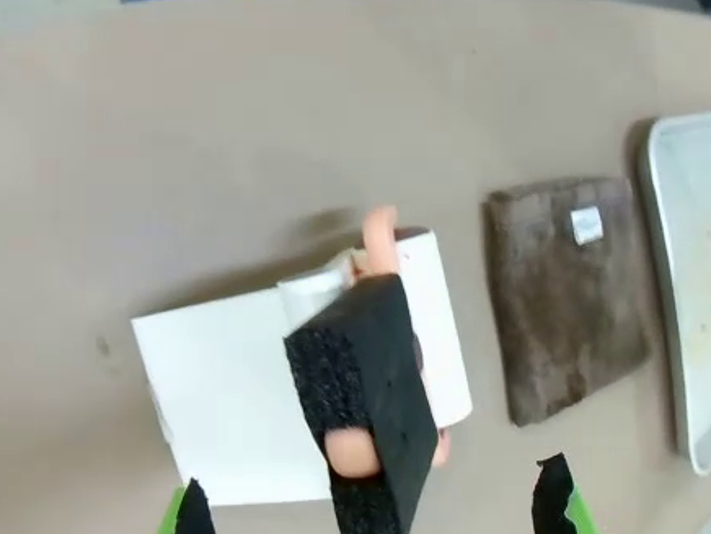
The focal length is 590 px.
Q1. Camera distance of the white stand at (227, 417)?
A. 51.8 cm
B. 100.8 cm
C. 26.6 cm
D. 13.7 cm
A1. C

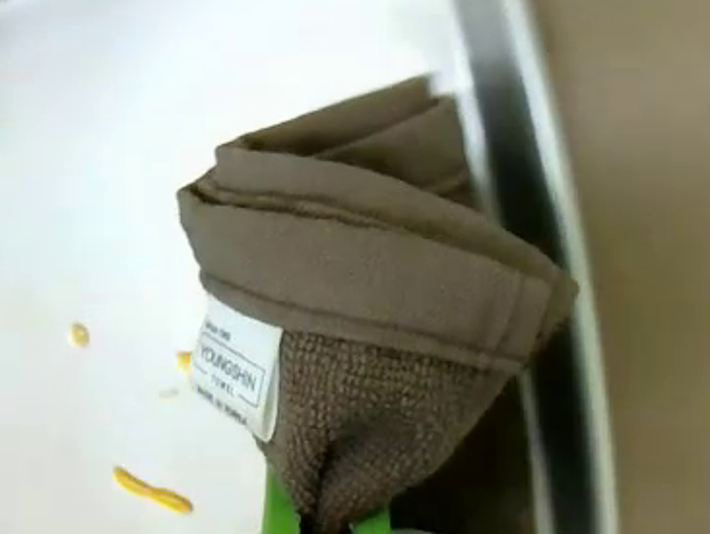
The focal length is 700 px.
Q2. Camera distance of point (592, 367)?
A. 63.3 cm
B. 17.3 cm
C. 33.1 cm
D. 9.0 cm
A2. B

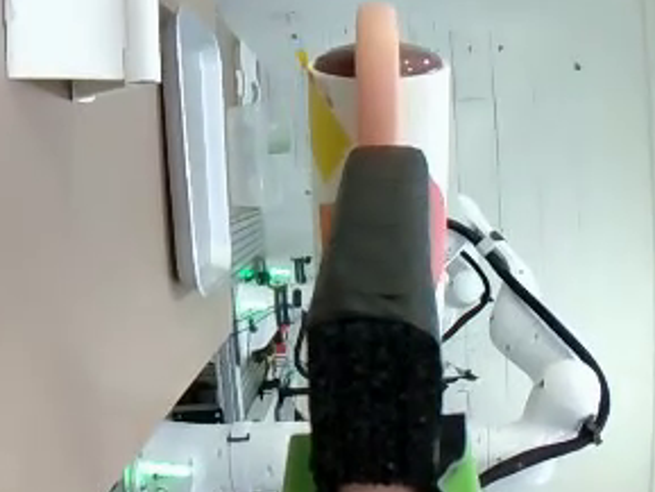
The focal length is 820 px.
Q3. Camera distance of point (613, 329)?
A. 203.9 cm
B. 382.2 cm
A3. B

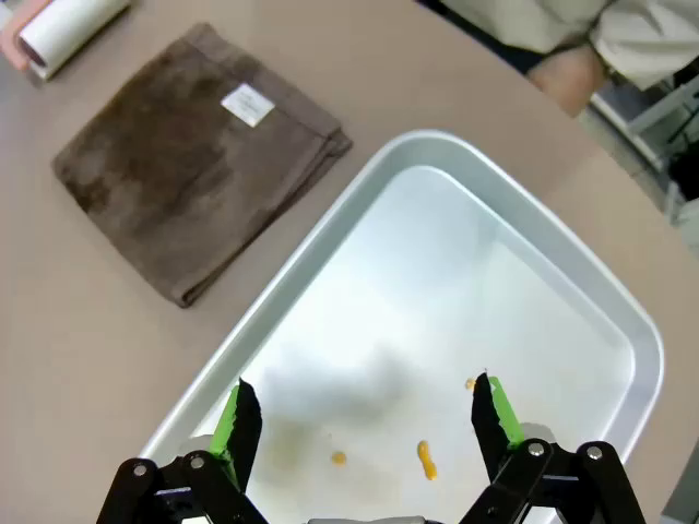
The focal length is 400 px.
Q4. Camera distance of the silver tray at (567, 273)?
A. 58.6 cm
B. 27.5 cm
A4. B

